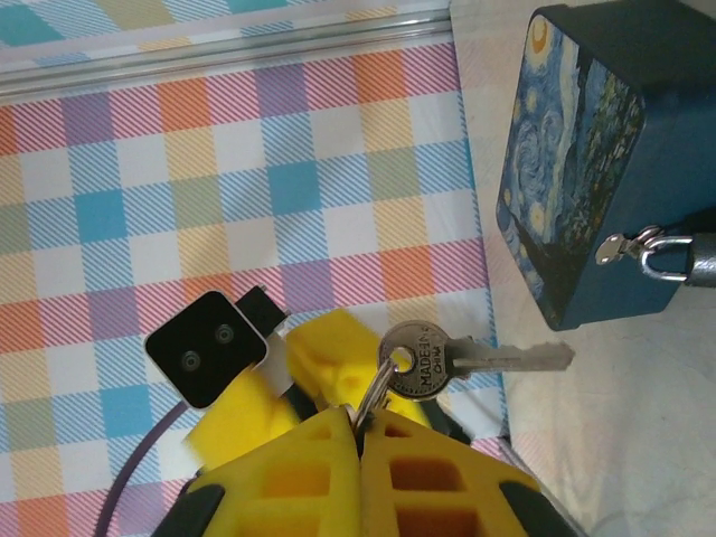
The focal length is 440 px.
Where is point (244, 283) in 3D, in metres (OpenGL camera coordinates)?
(-0.191, -0.024, -0.774)

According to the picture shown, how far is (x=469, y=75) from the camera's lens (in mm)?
644

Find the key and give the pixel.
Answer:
[448, 360]

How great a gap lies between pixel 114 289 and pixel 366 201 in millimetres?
475

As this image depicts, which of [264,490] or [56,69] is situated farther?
[56,69]

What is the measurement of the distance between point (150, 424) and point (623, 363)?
2.442 ft

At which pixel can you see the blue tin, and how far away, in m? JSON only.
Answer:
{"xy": [571, 168], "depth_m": 0.246}

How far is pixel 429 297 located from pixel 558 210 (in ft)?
1.668

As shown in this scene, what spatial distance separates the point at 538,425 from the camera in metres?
0.559

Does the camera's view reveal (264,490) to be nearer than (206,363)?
Yes

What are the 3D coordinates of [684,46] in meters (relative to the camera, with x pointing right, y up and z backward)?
(0.156, 0.105, -0.206)

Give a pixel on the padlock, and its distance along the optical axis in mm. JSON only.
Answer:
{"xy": [669, 260], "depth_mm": 237}

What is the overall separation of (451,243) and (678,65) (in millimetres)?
578

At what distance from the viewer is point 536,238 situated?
30.6 cm

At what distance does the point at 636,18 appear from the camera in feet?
0.766

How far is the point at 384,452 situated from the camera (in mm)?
72

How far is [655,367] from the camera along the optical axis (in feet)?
1.028

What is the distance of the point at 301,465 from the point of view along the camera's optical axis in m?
0.072

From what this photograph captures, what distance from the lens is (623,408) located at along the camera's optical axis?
360mm
